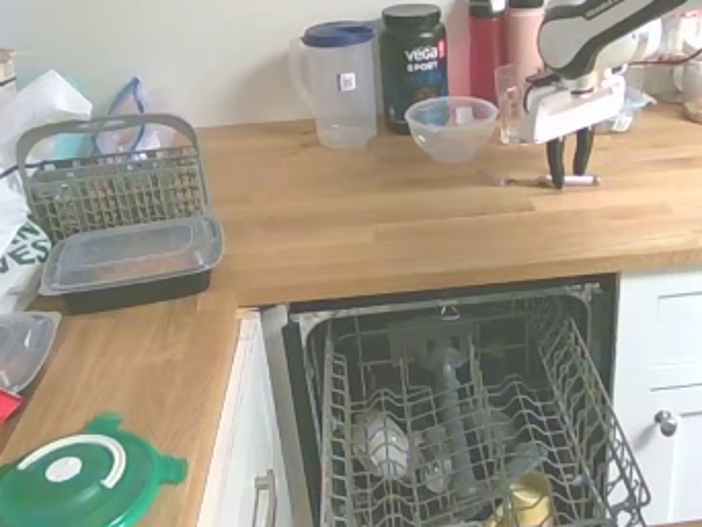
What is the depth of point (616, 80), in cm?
126.0
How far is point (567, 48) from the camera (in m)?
1.05
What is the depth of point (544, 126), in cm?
120.8
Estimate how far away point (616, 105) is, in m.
1.29
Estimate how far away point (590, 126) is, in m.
1.28
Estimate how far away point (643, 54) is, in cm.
110.9
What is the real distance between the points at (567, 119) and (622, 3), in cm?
28.8
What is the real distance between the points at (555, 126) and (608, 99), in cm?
11.7
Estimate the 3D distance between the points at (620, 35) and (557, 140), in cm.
28.0
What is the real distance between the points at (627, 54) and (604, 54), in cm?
5.0
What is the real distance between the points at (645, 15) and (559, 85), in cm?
26.4
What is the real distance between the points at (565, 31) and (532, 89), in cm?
15.9
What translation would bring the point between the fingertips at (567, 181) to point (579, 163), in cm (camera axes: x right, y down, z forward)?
1.9, -3.0, -0.3
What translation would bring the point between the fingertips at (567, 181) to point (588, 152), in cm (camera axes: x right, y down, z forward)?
3.0, -4.6, -1.2
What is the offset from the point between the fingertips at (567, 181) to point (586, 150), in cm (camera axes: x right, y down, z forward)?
2.6, -4.9, -1.6
